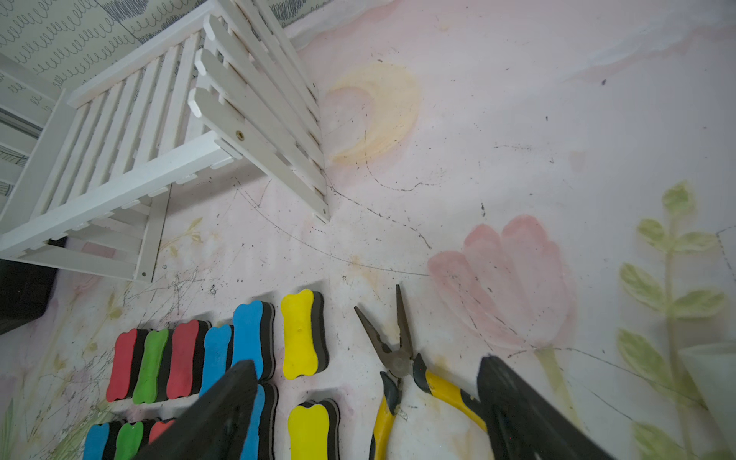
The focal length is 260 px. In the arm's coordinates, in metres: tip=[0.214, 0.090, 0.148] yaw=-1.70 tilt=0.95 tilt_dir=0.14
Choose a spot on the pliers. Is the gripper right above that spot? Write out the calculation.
Pliers: pixel (400, 360)
Spot straight below the gripper: (421, 362)
Gap right in the image ≈ -0.017 m
Gap up in the image ≈ 0.001 m
Image right, in the arm's axes = (cos(yaw), sin(yaw)) = (cos(-1.70), sin(-1.70)) = (-0.129, -0.992)
Image up, in the arm's axes = (-sin(yaw), cos(yaw)) = (0.992, -0.129)
Move = gap right * image right + gap up * image up = -0.017 * (-0.129, -0.992) + 0.001 * (0.992, -0.129) = (0.003, 0.017) m
Target = tip + move = (0.214, 0.090) + (0.003, 0.017) = (0.217, 0.107) m
Length of the move = sqrt(0.003^2 + 0.017^2) = 0.017 m
Lined up (within 0.02 m)? 0.017 < 0.02, so yes
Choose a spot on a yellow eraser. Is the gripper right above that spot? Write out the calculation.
Yellow eraser: pixel (305, 357)
Spot straight below the gripper: (421, 362)
Gap right in the image ≈ -0.101 m
Gap up in the image ≈ 0.002 m
Image right, in the arm's axes = (cos(yaw), sin(yaw)) = (cos(-1.70), sin(-1.70)) = (-0.129, -0.992)
Image up, in the arm's axes = (-sin(yaw), cos(yaw)) = (0.992, -0.129)
Move = gap right * image right + gap up * image up = -0.101 * (-0.129, -0.992) + 0.002 * (0.992, -0.129) = (0.015, 0.100) m
Target = tip + move = (0.214, 0.090) + (0.015, 0.100) = (0.229, 0.190) m
Length of the move = sqrt(0.015^2 + 0.100^2) = 0.101 m
Lined up (within 0.02 m)? 0.101 >= 0.02, so no
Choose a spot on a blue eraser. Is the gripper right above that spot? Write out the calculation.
Blue eraser: pixel (254, 315)
Spot straight below the gripper: (421, 362)
Gap right in the image ≈ -0.166 m
Gap up in the image ≈ 0.038 m
Image right, in the arm's axes = (cos(yaw), sin(yaw)) = (cos(-1.70), sin(-1.70)) = (-0.129, -0.992)
Image up, in the arm's axes = (-sin(yaw), cos(yaw)) = (0.992, -0.129)
Move = gap right * image right + gap up * image up = -0.166 * (-0.129, -0.992) + 0.038 * (0.992, -0.129) = (0.059, 0.160) m
Target = tip + move = (0.214, 0.090) + (0.059, 0.160) = (0.273, 0.250) m
Length of the move = sqrt(0.059^2 + 0.160^2) = 0.171 m
Lined up (within 0.02 m)? 0.171 >= 0.02, so no
